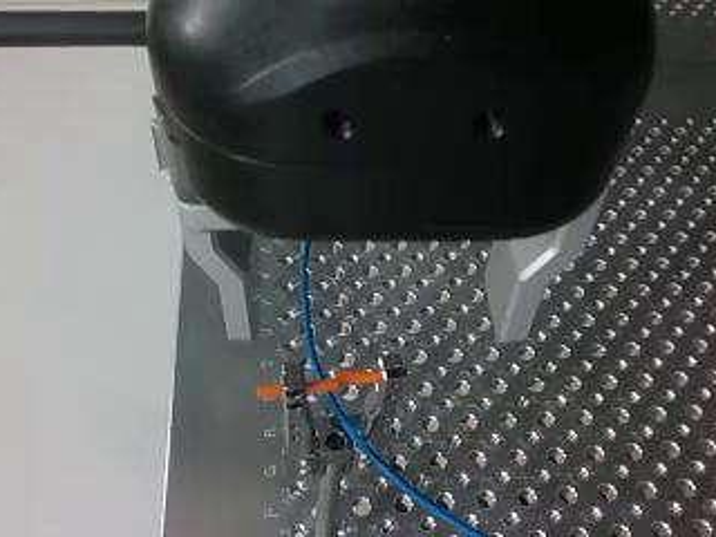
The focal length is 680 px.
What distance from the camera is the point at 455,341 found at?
15.01 inches

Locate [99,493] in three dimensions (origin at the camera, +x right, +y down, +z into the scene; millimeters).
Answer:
(-124, 108, 320)

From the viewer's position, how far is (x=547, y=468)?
339 millimetres

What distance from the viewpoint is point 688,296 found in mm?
415

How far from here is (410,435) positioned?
0.345 meters

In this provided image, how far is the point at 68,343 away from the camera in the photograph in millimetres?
373

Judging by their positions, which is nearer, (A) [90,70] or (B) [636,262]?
(B) [636,262]

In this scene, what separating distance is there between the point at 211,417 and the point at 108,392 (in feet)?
0.196

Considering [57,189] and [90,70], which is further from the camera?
[90,70]

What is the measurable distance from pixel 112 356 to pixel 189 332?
44 millimetres

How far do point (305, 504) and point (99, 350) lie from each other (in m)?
0.146

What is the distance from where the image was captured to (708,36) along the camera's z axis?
0.589 metres

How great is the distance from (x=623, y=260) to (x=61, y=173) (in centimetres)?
37.5

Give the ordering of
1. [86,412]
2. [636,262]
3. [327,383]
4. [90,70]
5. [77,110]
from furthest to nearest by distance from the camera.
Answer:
[90,70]
[77,110]
[636,262]
[86,412]
[327,383]

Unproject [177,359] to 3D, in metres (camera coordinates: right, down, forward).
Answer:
(-0.097, 0.049, 0.362)

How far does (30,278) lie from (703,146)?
463 mm

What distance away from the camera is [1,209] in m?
0.439

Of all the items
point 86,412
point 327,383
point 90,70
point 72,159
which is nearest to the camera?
point 327,383

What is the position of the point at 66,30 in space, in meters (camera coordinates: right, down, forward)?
(-0.254, -0.207, 0.590)

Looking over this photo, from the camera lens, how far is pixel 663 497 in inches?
13.22

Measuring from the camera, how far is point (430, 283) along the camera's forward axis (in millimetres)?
406

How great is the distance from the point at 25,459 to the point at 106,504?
50 millimetres

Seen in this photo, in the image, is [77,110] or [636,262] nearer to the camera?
[636,262]
